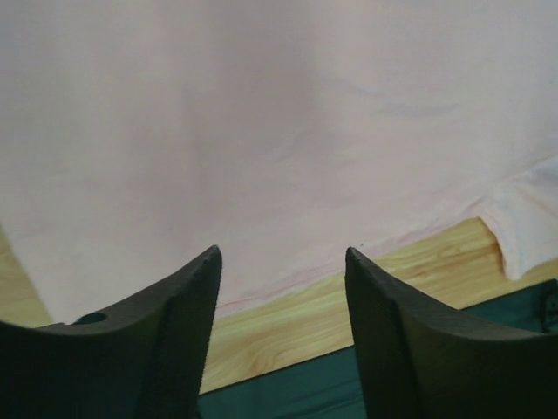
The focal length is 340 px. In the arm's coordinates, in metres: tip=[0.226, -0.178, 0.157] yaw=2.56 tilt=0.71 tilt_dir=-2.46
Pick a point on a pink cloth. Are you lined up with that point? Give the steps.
Pink cloth: pixel (285, 133)
Spot straight below the gripper: (240, 203)
Error right in the picture ≈ 0.038 m
Error up in the picture ≈ 0.059 m
Picture right, in the arm's axes = (cos(yaw), sin(yaw)) = (cos(2.56), sin(2.56)) = (-0.836, 0.549)
Picture up, in the arm's axes = (-sin(yaw), cos(yaw)) = (-0.549, -0.836)
Move = error right * picture right + error up * picture up = 0.038 * (-0.836, 0.549) + 0.059 * (-0.549, -0.836) = (-0.064, -0.028) m
Goal = tip + move = (0.226, -0.178) + (-0.064, -0.028) = (0.162, -0.206) m
Distance to move = sqrt((-0.064)^2 + (-0.028)^2) = 0.070 m
Lined up (within 0.02 m)? 0.070 >= 0.02, so no
